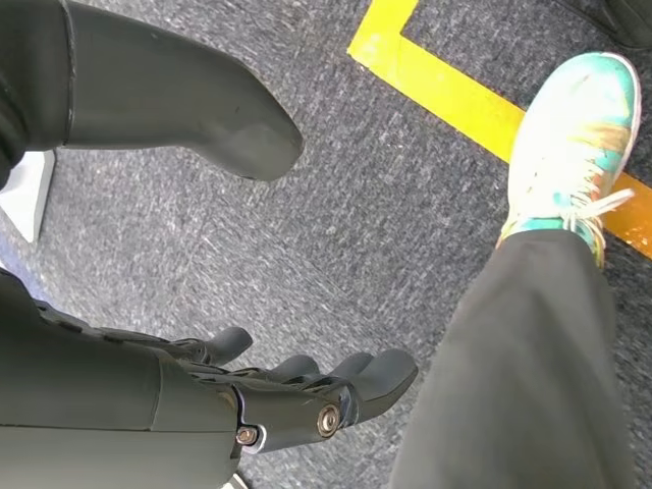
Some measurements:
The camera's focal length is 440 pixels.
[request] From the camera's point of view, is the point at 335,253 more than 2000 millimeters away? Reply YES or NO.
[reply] NO
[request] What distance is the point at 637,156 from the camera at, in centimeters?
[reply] 54.5
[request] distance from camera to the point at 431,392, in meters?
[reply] 0.374
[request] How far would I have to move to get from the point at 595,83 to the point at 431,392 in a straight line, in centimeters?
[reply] 38.4
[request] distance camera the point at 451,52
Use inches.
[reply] 24.0
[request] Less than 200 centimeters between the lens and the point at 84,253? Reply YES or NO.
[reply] YES
